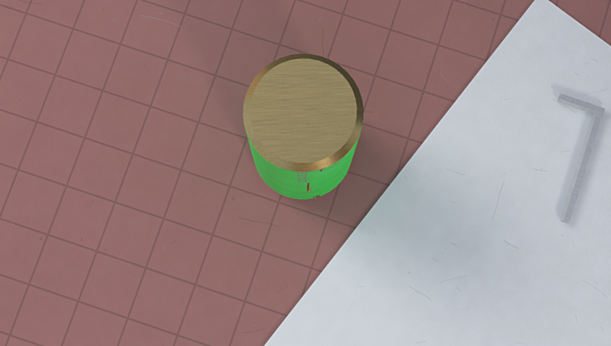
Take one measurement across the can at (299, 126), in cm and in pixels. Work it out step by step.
Actual span ≈ 6.5 cm
Endpoints: (248, 141), (363, 109)
Apparent span = √((363 − 248)² + (141 − 109)²) = 119 px
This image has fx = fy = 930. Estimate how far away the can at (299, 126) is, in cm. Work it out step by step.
Depth = focal length × actual span / apparent span = 930 × 6.5 / 119 = 50.8 cm
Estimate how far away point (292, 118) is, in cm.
50.0
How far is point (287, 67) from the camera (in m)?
0.51
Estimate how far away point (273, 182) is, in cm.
57.6
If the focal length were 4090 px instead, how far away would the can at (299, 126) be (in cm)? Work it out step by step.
Depth = focal length × actual span / apparent span = 4090 × 6.5 / 119 = 223.4 cm
